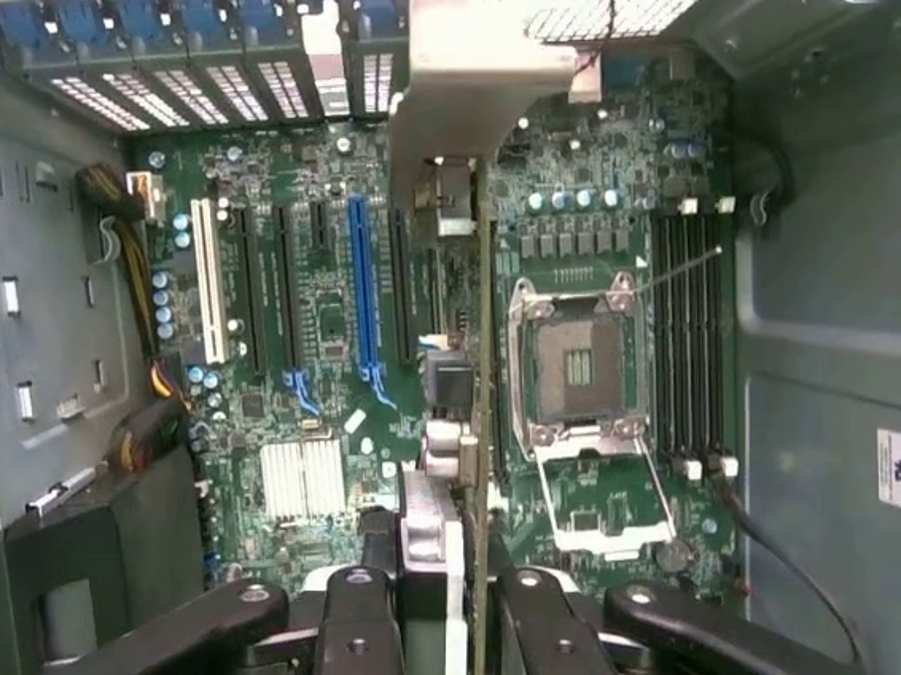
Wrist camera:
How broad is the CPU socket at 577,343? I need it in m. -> 0.077 metres
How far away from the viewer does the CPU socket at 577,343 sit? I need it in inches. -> 13.7 inches
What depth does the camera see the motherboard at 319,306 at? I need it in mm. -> 344 millimetres
